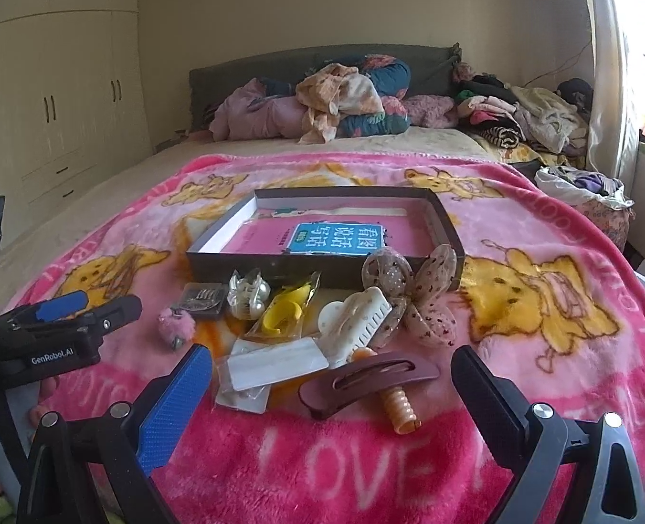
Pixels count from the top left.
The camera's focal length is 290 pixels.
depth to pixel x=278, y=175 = 695 millimetres
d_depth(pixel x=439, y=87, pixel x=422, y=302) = 1431 millimetres
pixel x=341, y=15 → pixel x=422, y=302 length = 2456 millimetres
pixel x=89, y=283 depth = 346 millimetres
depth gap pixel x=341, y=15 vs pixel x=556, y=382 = 1523 millimetres
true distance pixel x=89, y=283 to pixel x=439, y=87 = 2180 millimetres
